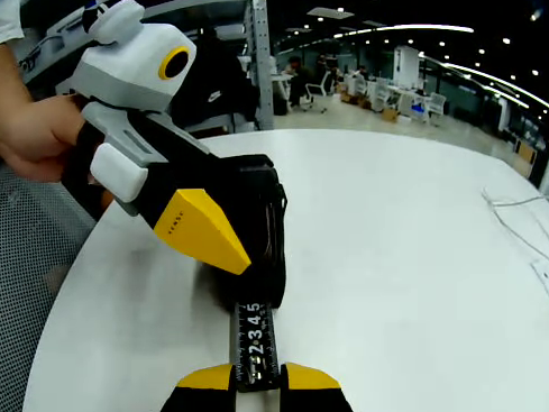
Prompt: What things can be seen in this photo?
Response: There is a hand, a white, black and yellow device, a black strip with white numbers, two yellow-and-black gripper tips, a white table, and office chairs and desks in the background.

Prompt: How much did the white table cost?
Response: The photo doesn't show what the table cost, so I can't tell.

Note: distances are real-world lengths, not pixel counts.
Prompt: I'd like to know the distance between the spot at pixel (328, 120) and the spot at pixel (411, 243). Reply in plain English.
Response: Straight-line distance, the spot at pixel (328, 120) to the spot at pixel (411, 243): 325.3cm.

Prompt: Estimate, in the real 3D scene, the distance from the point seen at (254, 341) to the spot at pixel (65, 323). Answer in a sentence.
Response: The spot at pixel (65, 323) lies at a distance from the point seen at (254, 341) of about 16.8cm.

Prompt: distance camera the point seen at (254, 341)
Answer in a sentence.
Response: The point seen at (254, 341) is at a depth of 11.2cm.

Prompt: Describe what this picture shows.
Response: A black strip marked with white numbers is at the yellow-and-black tips of a gripper over a white table, with a hand near a white, black and yellow device on the left and an office area behind.

